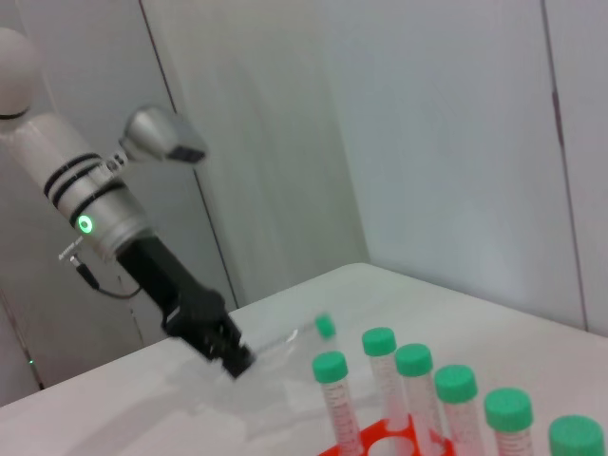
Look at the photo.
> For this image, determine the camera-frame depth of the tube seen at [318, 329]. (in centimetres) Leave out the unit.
67.1
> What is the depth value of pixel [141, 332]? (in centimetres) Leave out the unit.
156.7
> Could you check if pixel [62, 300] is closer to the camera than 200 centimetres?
yes
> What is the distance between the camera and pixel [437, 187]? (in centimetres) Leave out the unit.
65.4
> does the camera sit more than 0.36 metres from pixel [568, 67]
yes
